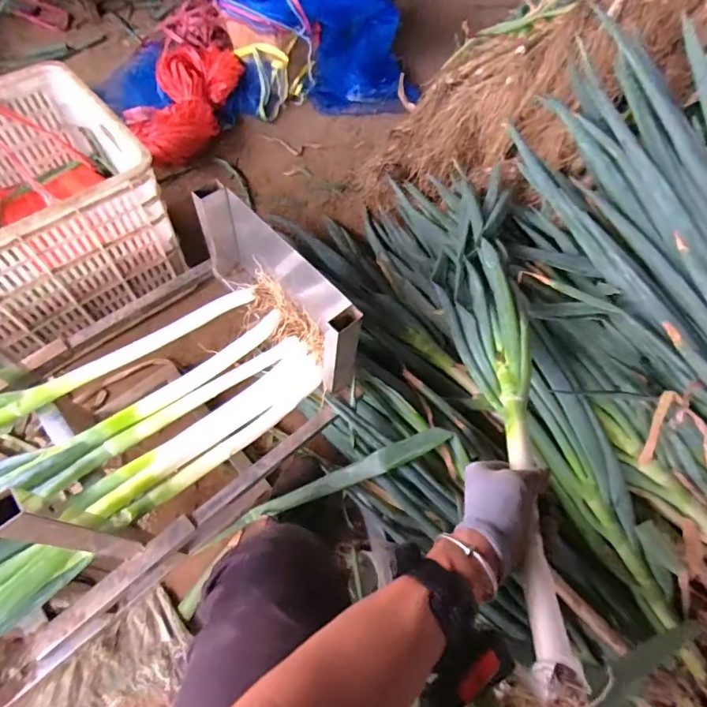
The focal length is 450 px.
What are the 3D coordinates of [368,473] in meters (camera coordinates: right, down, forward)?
(0.020, 0.166, 0.631)

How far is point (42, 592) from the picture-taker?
18.85 inches

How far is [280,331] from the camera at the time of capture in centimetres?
65.9

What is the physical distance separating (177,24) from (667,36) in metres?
1.17

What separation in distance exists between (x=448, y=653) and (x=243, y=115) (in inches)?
47.53

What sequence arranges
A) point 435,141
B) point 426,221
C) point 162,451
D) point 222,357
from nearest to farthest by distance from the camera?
point 162,451 < point 222,357 < point 426,221 < point 435,141

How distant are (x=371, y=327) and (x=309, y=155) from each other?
0.57 m

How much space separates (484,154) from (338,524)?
0.78m

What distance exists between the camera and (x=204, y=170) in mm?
1068

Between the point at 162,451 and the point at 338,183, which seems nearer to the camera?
the point at 162,451

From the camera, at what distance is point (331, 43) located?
108.5 cm

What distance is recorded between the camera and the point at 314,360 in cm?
64.5

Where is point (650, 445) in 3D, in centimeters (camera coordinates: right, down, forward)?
(41.9, 13.0, 64.2)

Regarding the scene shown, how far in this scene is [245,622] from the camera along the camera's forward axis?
11.81 inches

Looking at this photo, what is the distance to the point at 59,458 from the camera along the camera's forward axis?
21.66 inches

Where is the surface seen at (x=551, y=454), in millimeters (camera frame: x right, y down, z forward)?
(295, 152, 679)

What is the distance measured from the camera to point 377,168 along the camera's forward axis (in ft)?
3.32

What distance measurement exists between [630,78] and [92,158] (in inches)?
35.89

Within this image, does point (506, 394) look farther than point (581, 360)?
No

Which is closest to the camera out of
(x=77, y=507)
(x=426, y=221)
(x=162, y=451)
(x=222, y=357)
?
(x=77, y=507)

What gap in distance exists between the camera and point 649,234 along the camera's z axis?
0.65m

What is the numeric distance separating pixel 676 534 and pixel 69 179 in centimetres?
119.3

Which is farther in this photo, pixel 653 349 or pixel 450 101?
pixel 450 101
